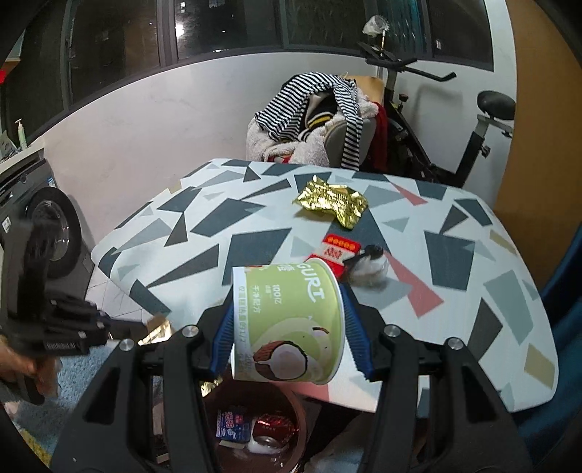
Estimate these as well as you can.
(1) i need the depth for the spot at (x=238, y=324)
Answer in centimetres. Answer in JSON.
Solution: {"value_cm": 9.7}
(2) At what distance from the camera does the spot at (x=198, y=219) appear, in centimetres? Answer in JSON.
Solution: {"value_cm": 47.3}
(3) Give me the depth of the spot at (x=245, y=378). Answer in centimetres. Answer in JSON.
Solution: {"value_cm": 9.7}
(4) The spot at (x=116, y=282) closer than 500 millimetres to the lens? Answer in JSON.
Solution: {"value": true}
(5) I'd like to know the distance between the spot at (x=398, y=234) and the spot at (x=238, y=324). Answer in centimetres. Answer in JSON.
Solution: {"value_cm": 35.7}
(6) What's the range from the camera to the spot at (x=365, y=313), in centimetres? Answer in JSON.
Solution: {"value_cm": 9.1}
